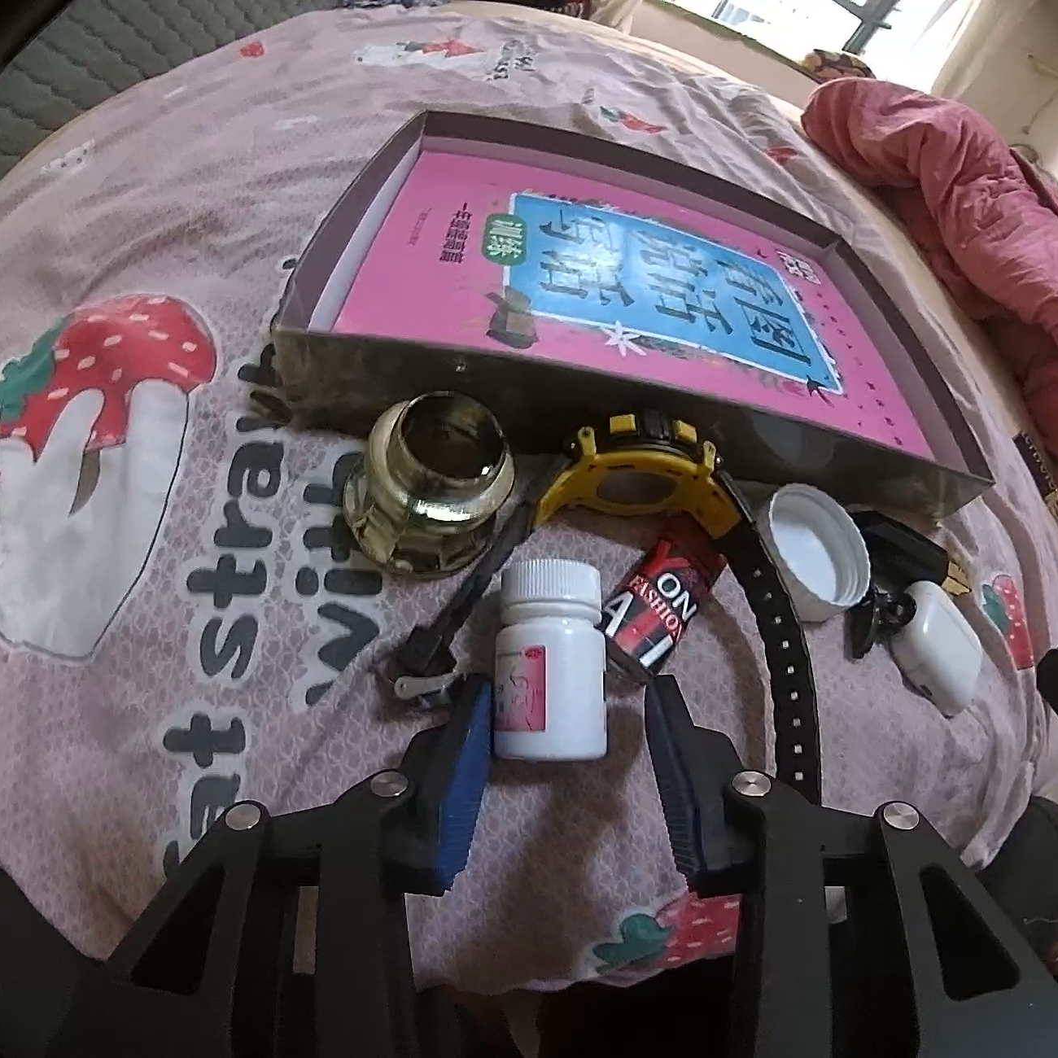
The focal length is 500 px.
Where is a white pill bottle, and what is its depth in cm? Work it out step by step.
Pixel: (550, 706)
Edges: (550, 559), (550, 760)
Size in pixels = 760 − 559 = 201 px
Real size ≈ 4.7 cm
Distance = focal length × real size ÷ size in pixels = 500 × 4.7 ÷ 201 = 11.7 cm
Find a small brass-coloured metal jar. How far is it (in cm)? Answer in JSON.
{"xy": [428, 490], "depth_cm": 10.6}
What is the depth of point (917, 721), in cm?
15.9
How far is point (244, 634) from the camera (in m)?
0.102
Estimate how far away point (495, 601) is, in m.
0.134
